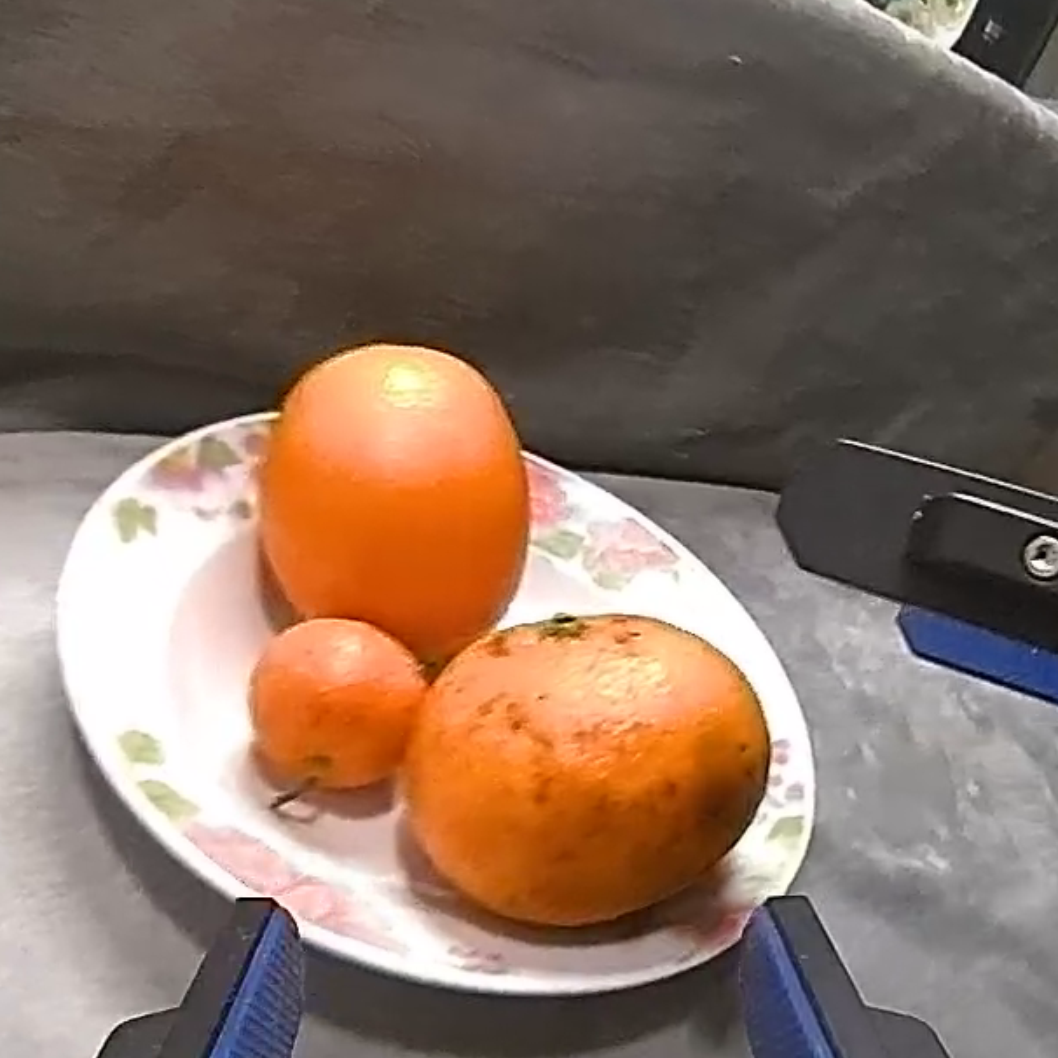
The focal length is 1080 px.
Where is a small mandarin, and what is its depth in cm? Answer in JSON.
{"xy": [339, 702], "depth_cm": 21.3}
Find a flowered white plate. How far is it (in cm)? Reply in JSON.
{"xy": [140, 707], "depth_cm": 20.6}
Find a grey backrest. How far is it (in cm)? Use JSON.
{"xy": [18, 96], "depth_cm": 21.7}
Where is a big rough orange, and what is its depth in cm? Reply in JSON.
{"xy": [585, 769], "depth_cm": 18.1}
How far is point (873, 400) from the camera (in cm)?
41.2
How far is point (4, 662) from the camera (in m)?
0.224
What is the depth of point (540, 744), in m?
0.184
